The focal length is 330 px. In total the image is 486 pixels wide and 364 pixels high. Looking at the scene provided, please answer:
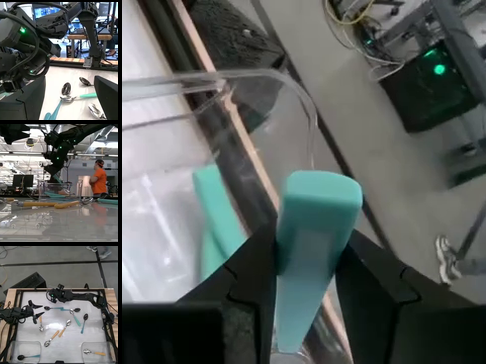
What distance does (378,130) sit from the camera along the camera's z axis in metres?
2.292

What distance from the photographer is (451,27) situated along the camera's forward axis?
2173mm

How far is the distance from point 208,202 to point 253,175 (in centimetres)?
4.9

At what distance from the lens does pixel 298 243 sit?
0.288 feet

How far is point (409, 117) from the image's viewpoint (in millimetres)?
2503

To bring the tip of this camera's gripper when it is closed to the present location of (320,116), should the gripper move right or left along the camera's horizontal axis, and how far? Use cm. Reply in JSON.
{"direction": "right", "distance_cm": 9.1}

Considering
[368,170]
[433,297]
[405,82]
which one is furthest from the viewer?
[405,82]

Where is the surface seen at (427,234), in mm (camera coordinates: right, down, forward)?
(816, 347, 2255)

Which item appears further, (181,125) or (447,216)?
(447,216)

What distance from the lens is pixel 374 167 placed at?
2105 mm

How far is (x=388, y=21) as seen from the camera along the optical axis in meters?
2.834

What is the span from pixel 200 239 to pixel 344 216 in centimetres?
18.8

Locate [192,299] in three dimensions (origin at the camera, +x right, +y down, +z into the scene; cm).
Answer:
(-2.1, 2.2, 5.9)

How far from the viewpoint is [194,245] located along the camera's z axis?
237 millimetres

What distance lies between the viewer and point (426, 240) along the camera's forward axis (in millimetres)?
2218

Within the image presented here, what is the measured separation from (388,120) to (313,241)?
247.6 cm

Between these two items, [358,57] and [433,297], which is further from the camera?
[358,57]

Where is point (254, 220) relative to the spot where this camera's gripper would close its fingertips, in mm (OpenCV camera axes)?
(-42, 13, 162)

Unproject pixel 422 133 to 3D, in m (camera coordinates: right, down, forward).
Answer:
(0.953, -0.388, 2.748)

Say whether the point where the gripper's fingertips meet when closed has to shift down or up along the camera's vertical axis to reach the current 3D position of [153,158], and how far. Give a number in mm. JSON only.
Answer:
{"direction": "up", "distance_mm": 37}

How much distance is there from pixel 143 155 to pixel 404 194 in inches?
84.57

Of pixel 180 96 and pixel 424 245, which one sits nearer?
pixel 180 96

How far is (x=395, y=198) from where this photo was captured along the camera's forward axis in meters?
2.141

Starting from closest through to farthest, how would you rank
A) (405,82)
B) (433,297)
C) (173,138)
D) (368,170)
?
(433,297) < (173,138) < (368,170) < (405,82)

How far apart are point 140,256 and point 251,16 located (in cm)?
188.2

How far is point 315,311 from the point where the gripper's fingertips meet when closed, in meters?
0.027

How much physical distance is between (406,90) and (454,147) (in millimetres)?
972
